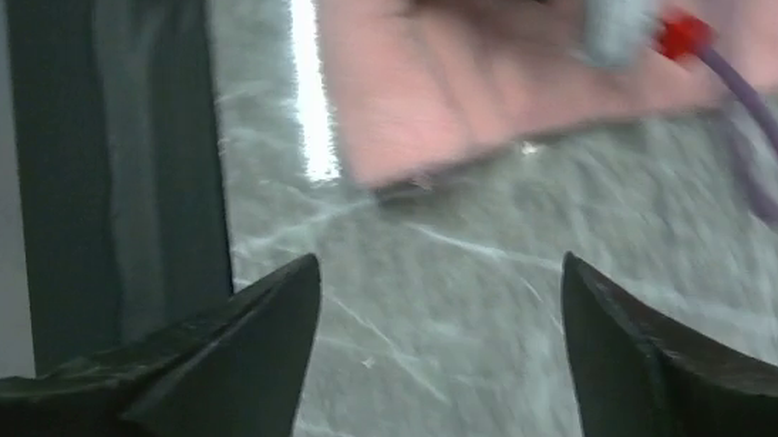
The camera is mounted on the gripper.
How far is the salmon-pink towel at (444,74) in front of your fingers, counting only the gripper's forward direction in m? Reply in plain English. Only counting the approach direction, the salmon-pink towel is forward of the fingertip plane by 0.166 meters.
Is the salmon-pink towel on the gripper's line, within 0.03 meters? No
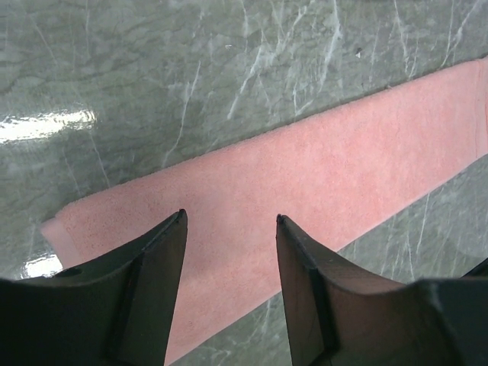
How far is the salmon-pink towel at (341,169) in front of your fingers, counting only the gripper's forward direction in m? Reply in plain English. Only counting the approach direction, the salmon-pink towel is forward of the fingertip plane by 0.161 meters.
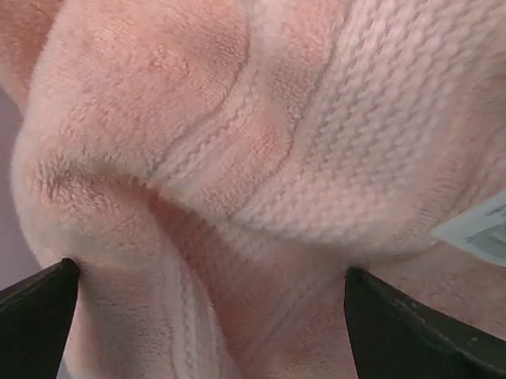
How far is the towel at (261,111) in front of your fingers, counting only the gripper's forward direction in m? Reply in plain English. Only counting the approach direction, the towel is forward of the fingertip plane by 0.018 meters.
